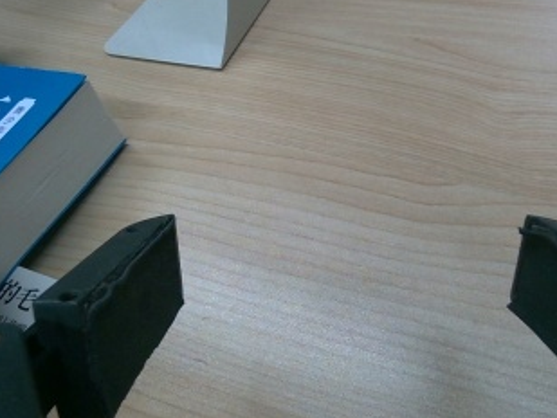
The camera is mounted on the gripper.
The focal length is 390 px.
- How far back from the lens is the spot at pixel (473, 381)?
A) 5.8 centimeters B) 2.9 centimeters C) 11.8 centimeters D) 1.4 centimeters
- C
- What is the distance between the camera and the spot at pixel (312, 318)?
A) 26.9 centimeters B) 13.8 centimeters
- B
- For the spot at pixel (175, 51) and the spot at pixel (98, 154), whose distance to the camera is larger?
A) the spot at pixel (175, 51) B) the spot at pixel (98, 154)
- A
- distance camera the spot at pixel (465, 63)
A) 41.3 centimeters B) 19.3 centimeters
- B
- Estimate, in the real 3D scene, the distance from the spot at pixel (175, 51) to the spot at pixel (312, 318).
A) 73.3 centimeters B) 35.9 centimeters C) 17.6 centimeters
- C
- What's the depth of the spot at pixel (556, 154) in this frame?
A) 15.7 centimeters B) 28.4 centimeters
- A
